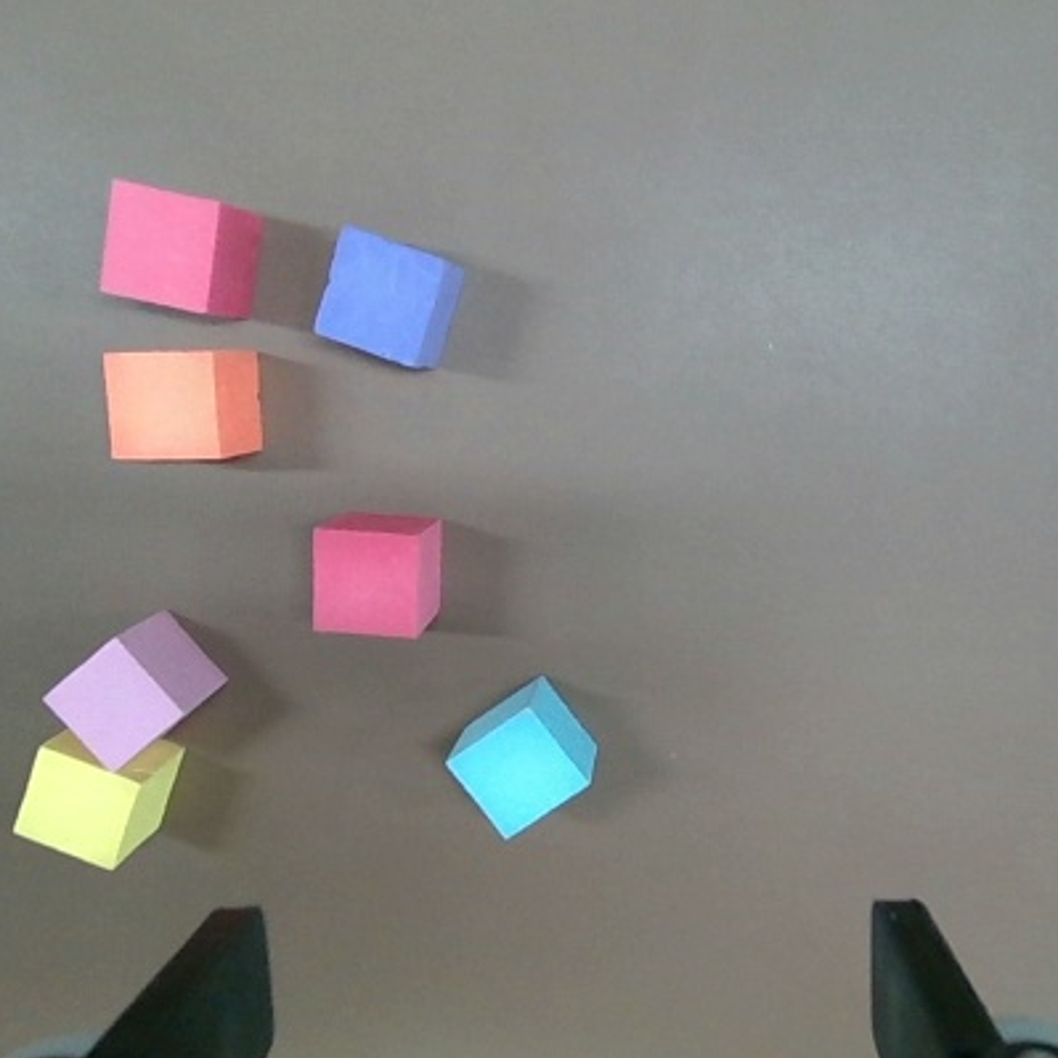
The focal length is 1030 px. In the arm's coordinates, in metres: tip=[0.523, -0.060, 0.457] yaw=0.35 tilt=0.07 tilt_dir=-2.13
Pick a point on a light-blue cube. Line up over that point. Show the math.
Light-blue cube: pixel (523, 757)
Where the gripper would land: (657, 519)
Error right in the image ≈ -0.076 m
Error up in the image ≈ -0.129 m
Image right, in the arm's axes = (cos(yaw), sin(yaw)) = (cos(0.35), sin(0.35)) = (0.939, 0.343)
Image up, in the arm's axes = (-sin(yaw), cos(yaw)) = (-0.343, 0.939)
Move = error right × image right + error up × image up = -0.076 × (0.939, 0.343) + (-0.129) × (-0.343, 0.939) = (-0.027, -0.147) m
Goal = tip + move = (0.523, -0.060) + (-0.027, -0.147) = (0.496, -0.207) m
Length of the move = √((-0.027)² + (-0.147)²) = 0.149 m
Lined up to begin with (within 0.02 m)? 0.149 ≥ 0.02, so no
